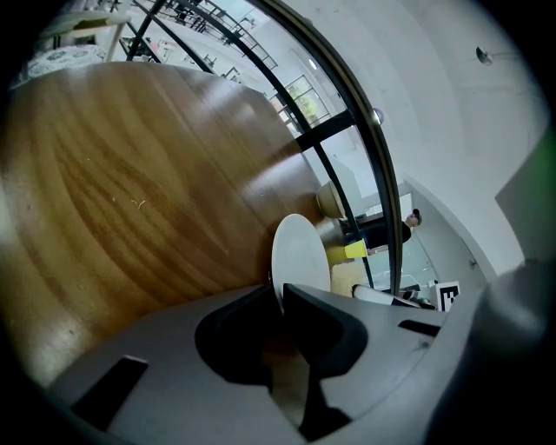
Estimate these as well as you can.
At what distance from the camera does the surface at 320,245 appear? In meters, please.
~0.178 meters.
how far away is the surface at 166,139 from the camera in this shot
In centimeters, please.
~6.7 centimeters.
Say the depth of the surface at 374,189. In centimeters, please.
~268.3 centimeters.
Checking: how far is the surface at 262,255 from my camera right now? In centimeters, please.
~11.6 centimeters.
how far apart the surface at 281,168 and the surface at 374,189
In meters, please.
~3.448 meters.
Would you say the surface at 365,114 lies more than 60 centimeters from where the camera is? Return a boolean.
False
